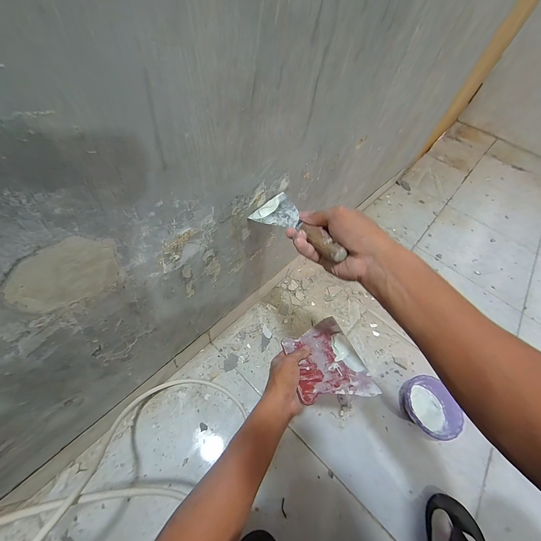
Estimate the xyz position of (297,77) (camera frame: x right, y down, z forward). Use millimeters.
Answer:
(31, -223, 280)

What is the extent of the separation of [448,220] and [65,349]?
1338 mm

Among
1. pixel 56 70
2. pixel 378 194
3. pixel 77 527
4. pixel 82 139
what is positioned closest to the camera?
pixel 56 70

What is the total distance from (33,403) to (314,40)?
53.2 centimetres

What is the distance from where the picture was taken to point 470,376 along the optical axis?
22.2cm

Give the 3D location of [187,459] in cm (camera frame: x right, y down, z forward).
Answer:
(-16.9, 38.5, 49.3)

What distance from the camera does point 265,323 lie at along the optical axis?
686 millimetres

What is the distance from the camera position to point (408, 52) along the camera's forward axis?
0.434 metres

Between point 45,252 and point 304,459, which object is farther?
point 304,459

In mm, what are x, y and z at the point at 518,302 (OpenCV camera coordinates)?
(888, 116, 868)

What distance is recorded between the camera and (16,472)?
14.26 inches

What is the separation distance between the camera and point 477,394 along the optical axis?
221 mm

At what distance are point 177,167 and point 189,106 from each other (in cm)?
5.4

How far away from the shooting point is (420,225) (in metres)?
1.040

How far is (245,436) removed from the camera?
33.9cm

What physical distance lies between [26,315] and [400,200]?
127.6 cm

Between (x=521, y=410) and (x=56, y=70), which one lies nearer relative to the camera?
(x=56, y=70)

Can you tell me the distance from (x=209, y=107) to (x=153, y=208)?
0.110 meters

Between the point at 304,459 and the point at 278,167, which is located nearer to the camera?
the point at 278,167

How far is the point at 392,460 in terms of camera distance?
534mm

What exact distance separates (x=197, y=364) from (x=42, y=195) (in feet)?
1.695

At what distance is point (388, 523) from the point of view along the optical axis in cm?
47.1

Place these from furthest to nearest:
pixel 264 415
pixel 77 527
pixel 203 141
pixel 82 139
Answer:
1. pixel 77 527
2. pixel 264 415
3. pixel 203 141
4. pixel 82 139
